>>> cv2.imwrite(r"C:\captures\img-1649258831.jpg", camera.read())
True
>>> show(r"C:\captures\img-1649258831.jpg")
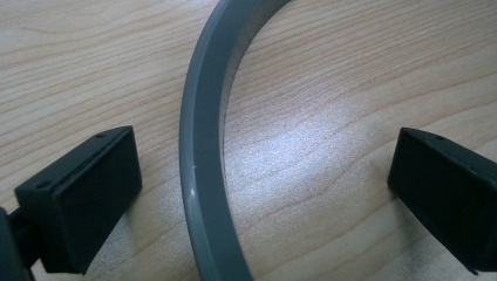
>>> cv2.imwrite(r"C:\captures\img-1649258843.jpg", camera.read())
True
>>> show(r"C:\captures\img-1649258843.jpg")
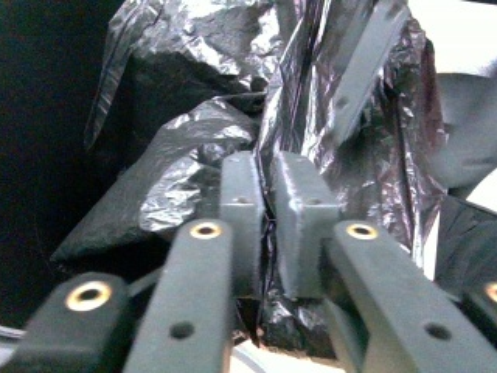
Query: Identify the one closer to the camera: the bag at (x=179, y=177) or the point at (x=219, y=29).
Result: The bag at (x=179, y=177).
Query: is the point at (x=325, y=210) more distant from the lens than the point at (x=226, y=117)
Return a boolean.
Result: False
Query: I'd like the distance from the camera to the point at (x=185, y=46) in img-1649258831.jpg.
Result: 12.1 cm.
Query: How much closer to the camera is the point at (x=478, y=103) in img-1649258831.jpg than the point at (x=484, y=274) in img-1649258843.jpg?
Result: 26.7 cm.
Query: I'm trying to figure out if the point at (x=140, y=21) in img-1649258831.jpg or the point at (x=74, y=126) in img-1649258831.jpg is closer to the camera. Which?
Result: The point at (x=74, y=126) in img-1649258831.jpg.
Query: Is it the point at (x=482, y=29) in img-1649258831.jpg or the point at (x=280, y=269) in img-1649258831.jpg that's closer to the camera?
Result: The point at (x=280, y=269) in img-1649258831.jpg.
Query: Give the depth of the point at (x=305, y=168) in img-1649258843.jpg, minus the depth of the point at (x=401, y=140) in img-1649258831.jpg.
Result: 3.8 cm.
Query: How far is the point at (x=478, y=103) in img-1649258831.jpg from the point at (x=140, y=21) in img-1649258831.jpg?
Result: 16.3 cm.
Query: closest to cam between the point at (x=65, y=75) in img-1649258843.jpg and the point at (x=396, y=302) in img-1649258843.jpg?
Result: The point at (x=396, y=302) in img-1649258843.jpg.
